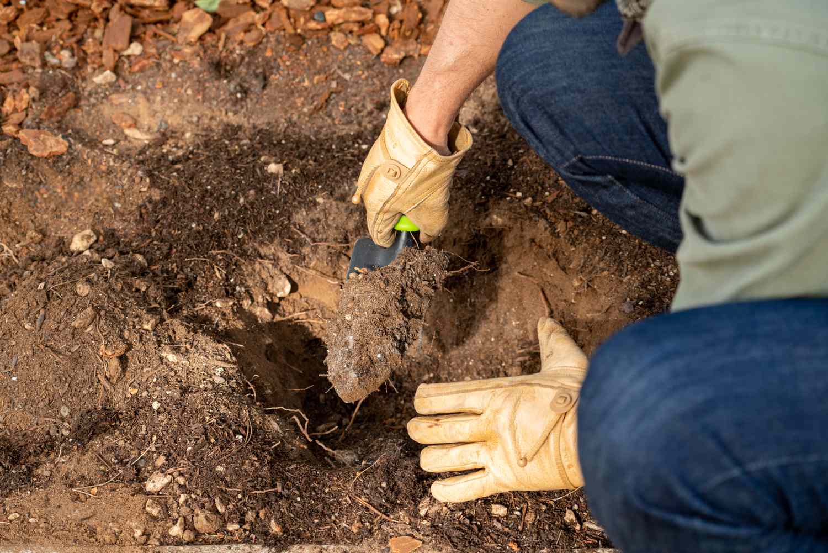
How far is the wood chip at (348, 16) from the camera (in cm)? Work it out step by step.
Edge pixels: (324, 17), (373, 12)
Real size: about 20.4 cm
Size in the image = sqrt((373 - 324)^2 + (17 - 12)^2) = 49 px
Focal length: about 620 px
Distance = focal length * real size / size in the image = 620 * 20.4 / 49 = 258.1 cm
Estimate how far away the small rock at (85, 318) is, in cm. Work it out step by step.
Edge pixels: (75, 328), (94, 309)
Real size: about 7.7 cm
Size in the image = sqrt((94 - 75)^2 + (328 - 309)^2) = 27 px
Distance = focal length * real size / size in the image = 620 * 7.7 / 27 = 176.8 cm
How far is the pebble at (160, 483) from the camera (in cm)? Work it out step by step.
Edge pixels: (147, 492), (168, 474)
Real size: about 7.1 cm
Size in the image = sqrt((168 - 147)^2 + (492 - 474)^2) = 28 px
Distance = focal length * real size / size in the image = 620 * 7.1 / 28 = 157.2 cm
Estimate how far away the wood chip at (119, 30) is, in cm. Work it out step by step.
Edge pixels: (120, 13), (120, 52)
Real size: about 15.8 cm
Size in the image = 52 - 13 = 39 px
Distance = focal length * real size / size in the image = 620 * 15.8 / 39 = 251.2 cm
